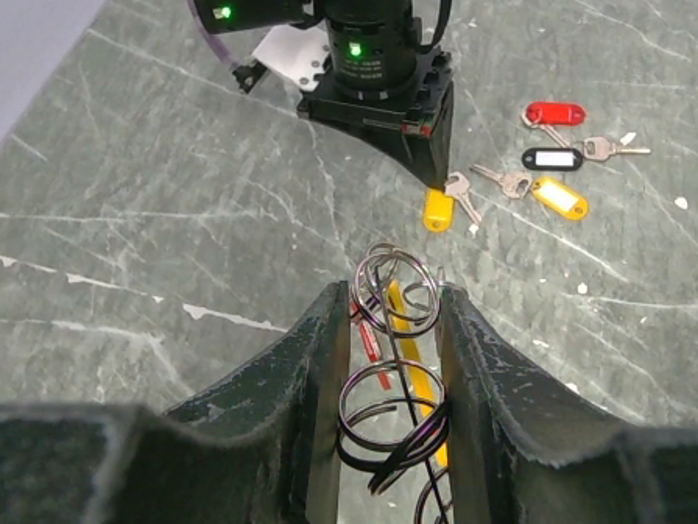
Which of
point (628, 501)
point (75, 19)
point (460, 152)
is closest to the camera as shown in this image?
point (628, 501)

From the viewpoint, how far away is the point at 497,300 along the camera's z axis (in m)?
0.444

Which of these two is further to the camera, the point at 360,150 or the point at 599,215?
the point at 360,150

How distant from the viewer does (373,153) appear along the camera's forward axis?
1.739 feet

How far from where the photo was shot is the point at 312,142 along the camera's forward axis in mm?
550

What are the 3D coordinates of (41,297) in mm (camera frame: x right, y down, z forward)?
(-257, 29, 537)

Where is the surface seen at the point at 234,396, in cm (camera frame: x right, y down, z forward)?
(-1.5, 1.8, 8.6)

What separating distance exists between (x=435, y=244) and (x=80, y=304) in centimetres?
29.7

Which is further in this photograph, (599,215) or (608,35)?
(608,35)

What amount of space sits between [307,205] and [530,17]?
283 millimetres

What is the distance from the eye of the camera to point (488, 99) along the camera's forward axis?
20.84 inches

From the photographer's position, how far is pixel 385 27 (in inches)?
14.29

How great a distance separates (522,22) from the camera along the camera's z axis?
56.2 cm

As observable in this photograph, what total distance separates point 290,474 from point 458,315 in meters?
0.058

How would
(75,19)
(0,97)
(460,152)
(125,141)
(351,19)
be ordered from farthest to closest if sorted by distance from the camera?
1. (75,19)
2. (0,97)
3. (125,141)
4. (460,152)
5. (351,19)

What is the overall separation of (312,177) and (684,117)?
1.044 ft

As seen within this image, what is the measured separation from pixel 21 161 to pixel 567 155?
517 mm

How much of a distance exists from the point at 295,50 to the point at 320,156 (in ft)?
0.412

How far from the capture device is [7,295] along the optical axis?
1.792 ft

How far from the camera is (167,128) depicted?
1.960 ft

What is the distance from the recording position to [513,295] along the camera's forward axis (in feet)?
1.453

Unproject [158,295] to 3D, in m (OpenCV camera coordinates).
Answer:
(-0.154, 0.026, 0.513)
